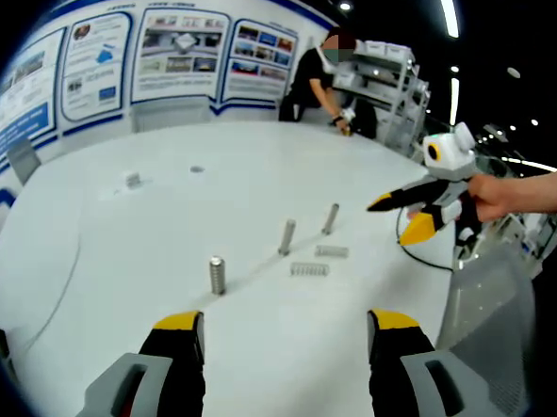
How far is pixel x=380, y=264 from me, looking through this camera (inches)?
11.9 inches
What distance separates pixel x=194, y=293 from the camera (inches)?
8.1 inches
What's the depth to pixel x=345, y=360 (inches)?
6.4 inches
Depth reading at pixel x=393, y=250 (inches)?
13.3 inches
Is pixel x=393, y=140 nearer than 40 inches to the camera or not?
no
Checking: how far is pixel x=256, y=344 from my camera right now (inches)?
6.7 inches
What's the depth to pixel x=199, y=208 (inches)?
13.5 inches
